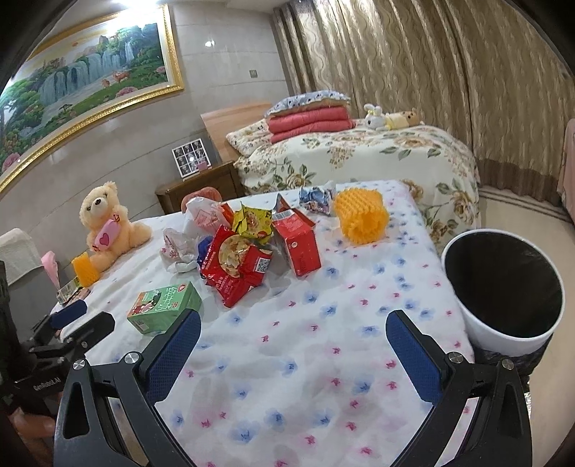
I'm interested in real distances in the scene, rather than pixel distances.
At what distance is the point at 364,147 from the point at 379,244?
0.83 m

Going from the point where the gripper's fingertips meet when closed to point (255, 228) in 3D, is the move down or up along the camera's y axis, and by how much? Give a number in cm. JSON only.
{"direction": "up", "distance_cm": 5.6}

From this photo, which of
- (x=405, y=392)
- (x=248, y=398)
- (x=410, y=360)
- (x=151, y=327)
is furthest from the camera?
(x=151, y=327)

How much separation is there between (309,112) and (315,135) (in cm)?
22.2

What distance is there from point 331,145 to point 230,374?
1.08 m

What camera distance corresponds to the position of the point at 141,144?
1229mm

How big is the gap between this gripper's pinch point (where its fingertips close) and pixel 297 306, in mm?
76

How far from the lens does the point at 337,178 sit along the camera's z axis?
1.01 m

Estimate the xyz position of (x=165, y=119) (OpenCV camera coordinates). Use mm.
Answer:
(-977, -976, 1289)

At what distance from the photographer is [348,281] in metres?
0.21

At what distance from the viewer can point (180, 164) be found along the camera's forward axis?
135.2 centimetres

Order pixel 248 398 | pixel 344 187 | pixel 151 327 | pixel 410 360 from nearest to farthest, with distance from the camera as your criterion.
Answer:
pixel 410 360 < pixel 248 398 < pixel 151 327 < pixel 344 187

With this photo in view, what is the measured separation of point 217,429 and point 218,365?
5.9 cm

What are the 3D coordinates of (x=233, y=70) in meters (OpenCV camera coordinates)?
(-0.554, -1.647, 1.533)

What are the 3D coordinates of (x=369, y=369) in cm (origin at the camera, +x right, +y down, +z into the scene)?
(5.4, 8.7, 13.3)

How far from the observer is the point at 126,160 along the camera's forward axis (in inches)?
46.59

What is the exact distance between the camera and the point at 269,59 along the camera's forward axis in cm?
176.3

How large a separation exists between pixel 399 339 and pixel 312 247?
0.15m

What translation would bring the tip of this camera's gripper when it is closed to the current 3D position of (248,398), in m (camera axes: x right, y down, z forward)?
(-0.033, 0.074, 0.002)

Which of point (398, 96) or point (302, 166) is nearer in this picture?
point (302, 166)

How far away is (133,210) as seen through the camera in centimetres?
132.0

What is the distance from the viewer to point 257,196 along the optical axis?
1.685ft

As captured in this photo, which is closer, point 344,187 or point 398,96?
point 344,187

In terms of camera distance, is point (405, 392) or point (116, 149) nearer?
point (405, 392)

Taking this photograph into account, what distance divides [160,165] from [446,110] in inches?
90.67

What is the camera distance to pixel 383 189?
0.38m

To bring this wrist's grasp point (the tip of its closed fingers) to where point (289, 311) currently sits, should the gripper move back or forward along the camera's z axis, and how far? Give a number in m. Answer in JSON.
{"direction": "forward", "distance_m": 0.070}
